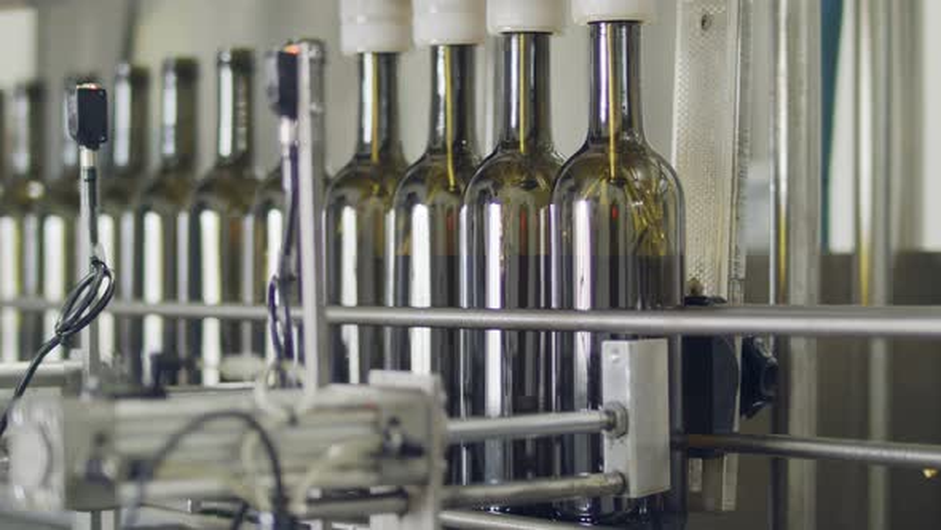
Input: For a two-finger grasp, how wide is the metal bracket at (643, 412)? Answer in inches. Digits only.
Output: 1.4
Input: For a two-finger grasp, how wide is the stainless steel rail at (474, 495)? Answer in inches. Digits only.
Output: 0.4
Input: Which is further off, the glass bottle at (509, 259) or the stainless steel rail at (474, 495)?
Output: glass bottle
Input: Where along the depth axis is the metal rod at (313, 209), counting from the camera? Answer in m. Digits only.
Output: 1.121
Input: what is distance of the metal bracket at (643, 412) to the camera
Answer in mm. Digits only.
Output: 1337
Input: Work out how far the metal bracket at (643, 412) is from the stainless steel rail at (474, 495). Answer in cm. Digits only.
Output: 18.4
